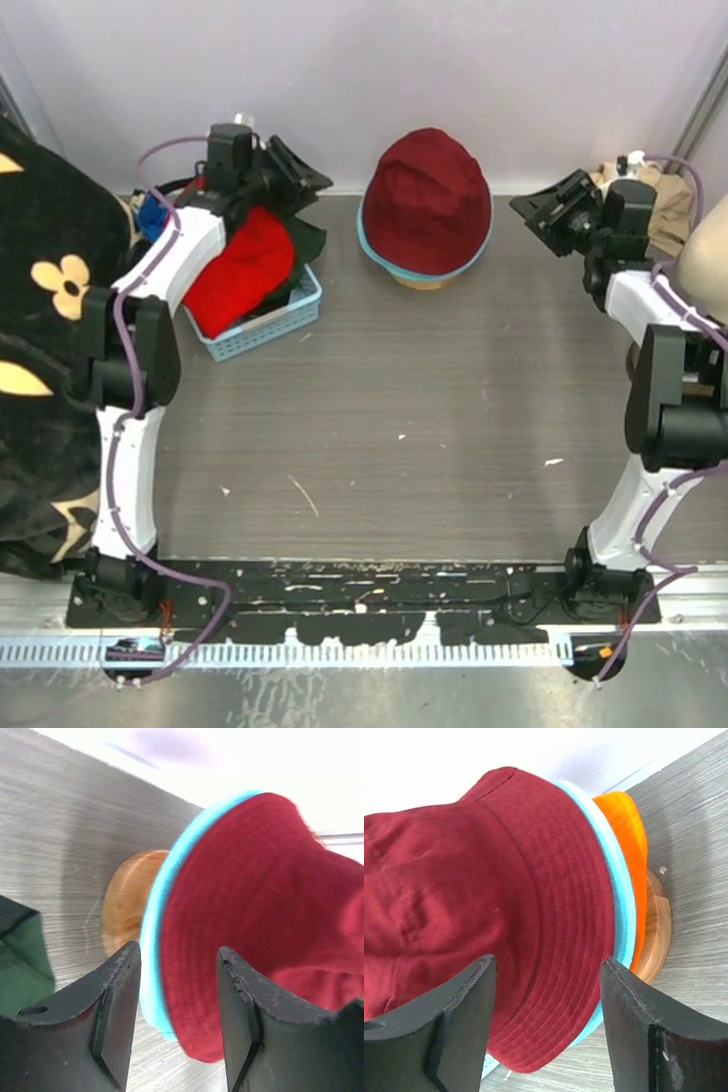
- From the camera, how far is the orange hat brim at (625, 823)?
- ~25.9 centimetres
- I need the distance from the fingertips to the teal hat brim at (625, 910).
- ~9.8 centimetres
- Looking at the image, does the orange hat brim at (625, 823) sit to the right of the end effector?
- Yes
